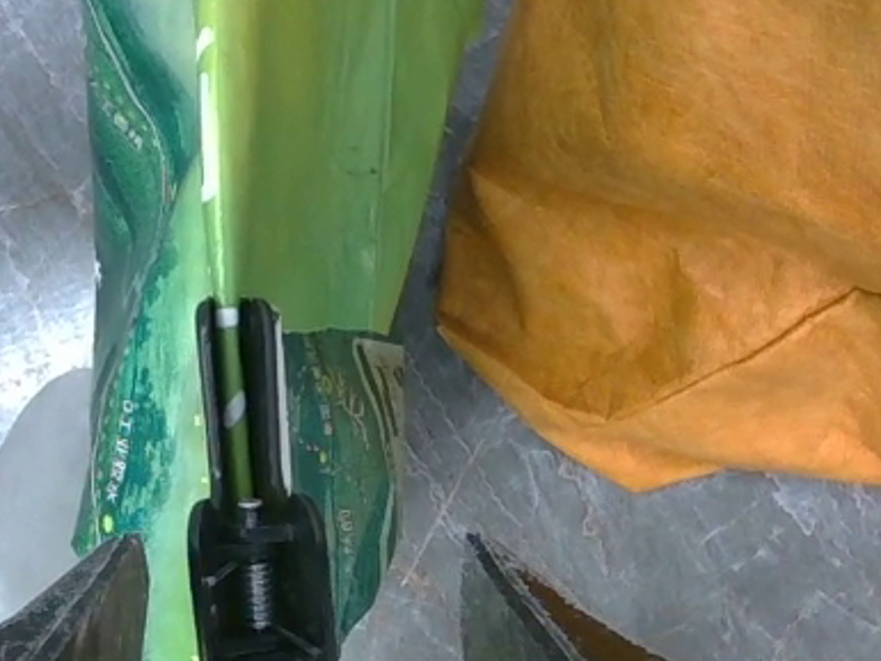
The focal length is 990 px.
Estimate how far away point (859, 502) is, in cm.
36.5
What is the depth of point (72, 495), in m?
0.378
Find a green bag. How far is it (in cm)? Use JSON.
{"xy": [280, 1], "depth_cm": 18.5}
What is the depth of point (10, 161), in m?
0.390
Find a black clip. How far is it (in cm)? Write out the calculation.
Pixel: (259, 561)
Endpoints: (193, 572), (327, 559)
Size in the image = √((327 - 193)² + (572 - 559)²) = 135 px
True size ≈ 2.4 cm
Distance from the camera = focal length × true size / size in the image = 990 × 2.4 / 135 = 17.6 cm
